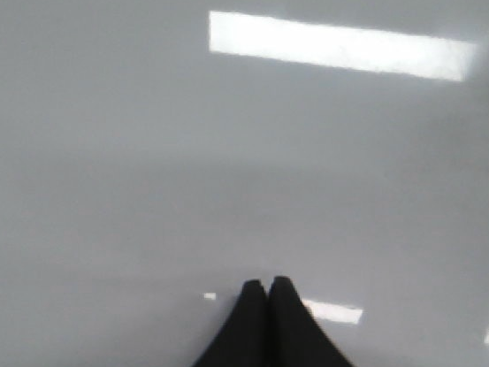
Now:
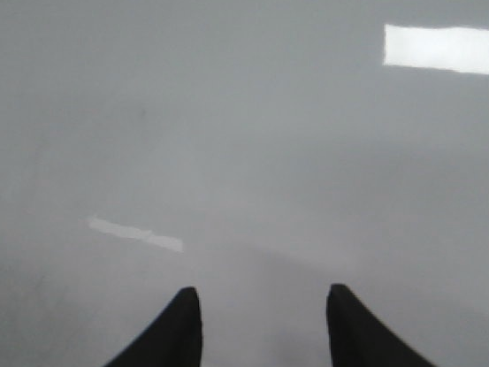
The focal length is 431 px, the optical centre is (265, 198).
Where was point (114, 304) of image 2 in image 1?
out of view
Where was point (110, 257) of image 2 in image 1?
out of view
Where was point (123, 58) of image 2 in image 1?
out of view
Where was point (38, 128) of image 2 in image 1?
out of view
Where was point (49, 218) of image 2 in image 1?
out of view
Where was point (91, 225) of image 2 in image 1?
out of view
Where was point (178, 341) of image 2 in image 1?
on the gripper
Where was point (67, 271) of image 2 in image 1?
out of view
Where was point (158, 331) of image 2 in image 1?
on the gripper
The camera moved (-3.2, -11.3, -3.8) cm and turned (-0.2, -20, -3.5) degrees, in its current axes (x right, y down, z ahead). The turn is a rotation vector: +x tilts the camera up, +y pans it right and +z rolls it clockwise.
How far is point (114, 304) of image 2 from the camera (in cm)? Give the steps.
Same point in image 1: out of view, so can't triangulate
Estimated depth ≈ 22.4 cm
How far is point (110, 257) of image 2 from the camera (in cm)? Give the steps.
Same point in image 1: out of view, so can't triangulate
Estimated depth ≈ 22.7 cm
